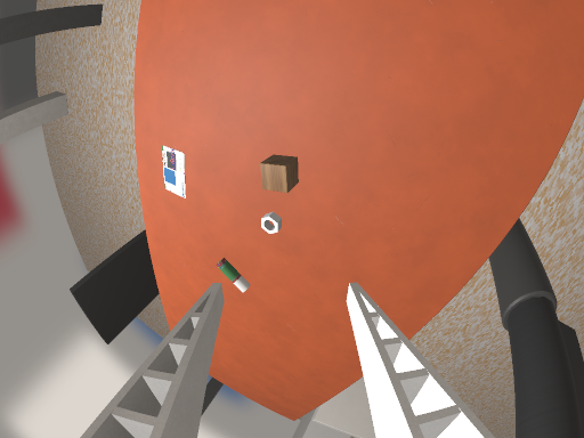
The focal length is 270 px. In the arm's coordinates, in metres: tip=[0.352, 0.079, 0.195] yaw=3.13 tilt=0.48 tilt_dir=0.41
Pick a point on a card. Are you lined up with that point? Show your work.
Card: pixel (173, 171)
Going straight down, the gripper lands at: (370, 149)
Gap right in the image ≈ -0.307 m
Gap up in the image ≈ -0.080 m
Image right, in the arm's axes = (cos(yaw), sin(yaw)) = (cos(3.13), sin(3.13)) = (-1.000, 0.012)
Image up, in the arm's axes = (-sin(yaw), cos(yaw)) = (-0.012, -1.000)
Move = gap right × image right + gap up × image up = -0.307 × (-1.000, 0.012) + (-0.080) × (-0.012, -1.000) = (0.308, 0.076) m
Goal = tip + move = (0.352, 0.079) + (0.308, 0.076) = (0.660, 0.155) m
Distance to move = √(0.308² + 0.076²) = 0.317 m
Lined up (within 0.02 m)? 0.317 ≥ 0.02, so no
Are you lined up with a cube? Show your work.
Cube: pixel (280, 172)
Going straight down, the gripper lands at: (370, 149)
Gap right in the image ≈ -0.091 m
Gap up in the image ≈ -0.033 m
Image right, in the arm's axes = (cos(yaw), sin(yaw)) = (cos(3.13), sin(3.13)) = (-1.000, 0.012)
Image up, in the arm's axes = (-sin(yaw), cos(yaw)) = (-0.012, -1.000)
Move = gap right × image right + gap up × image up = -0.091 × (-1.000, 0.012) + (-0.033) × (-0.012, -1.000) = (0.091, 0.032) m
Goal = tip + move = (0.352, 0.079) + (0.091, 0.032) = (0.443, 0.111) m
Distance to move = √(0.091² + 0.032²) = 0.096 m
Lined up (within 0.02 m)? 0.096 ≥ 0.02, so no
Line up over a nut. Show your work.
Nut: pixel (269, 225)
Going straight down, the gripper lands at: (370, 149)
Gap right in the image ≈ -0.122 m
Gap up in the image ≈ -0.130 m
Image right, in the arm's axes = (cos(yaw), sin(yaw)) = (cos(3.13), sin(3.13)) = (-1.000, 0.012)
Image up, in the arm's axes = (-sin(yaw), cos(yaw)) = (-0.012, -1.000)
Move = gap right × image right + gap up × image up = -0.122 × (-1.000, 0.012) + (-0.130) × (-0.012, -1.000) = (0.124, 0.129) m
Goal = tip + move = (0.352, 0.079) + (0.124, 0.129) = (0.476, 0.208) m
Distance to move = √(0.124² + 0.129²) = 0.179 m
Lined up before moving (within 0.02 m)? 0.179 ≥ 0.02, so no
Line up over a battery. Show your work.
Battery: pixel (233, 275)
Going straight down, the gripper lands at: (370, 149)
Gap right in the image ≈ -0.194 m
Gap up in the image ≈ -0.252 m
Image right, in the arm's axes = (cos(yaw), sin(yaw)) = (cos(3.13), sin(3.13)) = (-1.000, 0.012)
Image up, in the arm's axes = (-sin(yaw), cos(yaw)) = (-0.012, -1.000)
Move = gap right × image right + gap up × image up = -0.194 × (-1.000, 0.012) + (-0.252) × (-0.012, -1.000) = (0.197, 0.250) m
Goal = tip + move = (0.352, 0.079) + (0.197, 0.250) = (0.549, 0.329) m
Distance to move = √(0.197² + 0.250²) = 0.318 m
Lined up before moving (within 0.02 m)? 0.318 ≥ 0.02, so no
